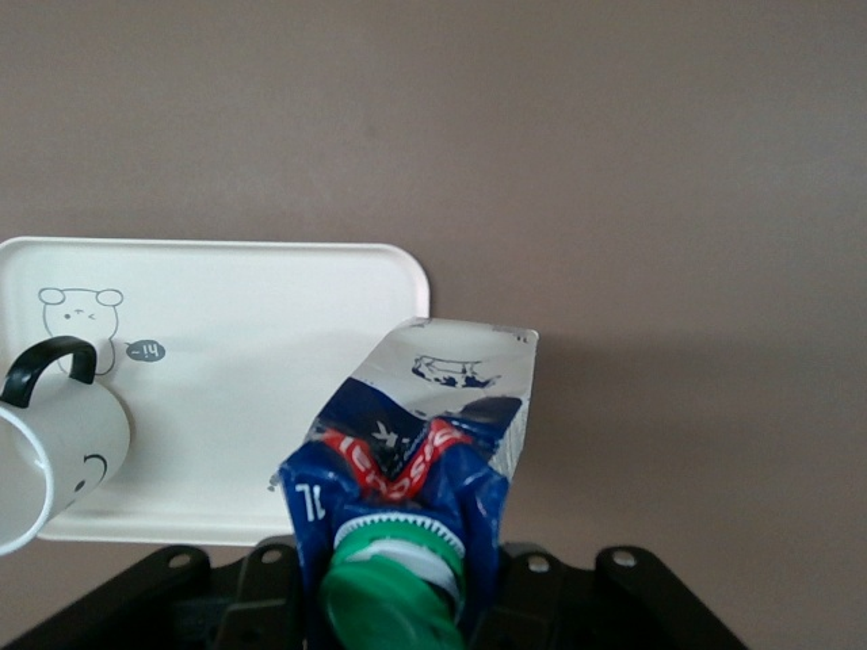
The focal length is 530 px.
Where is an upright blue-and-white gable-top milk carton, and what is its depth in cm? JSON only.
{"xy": [430, 454], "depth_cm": 11.7}
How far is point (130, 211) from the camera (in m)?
0.36
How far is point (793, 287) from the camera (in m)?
0.36
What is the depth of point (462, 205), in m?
0.36
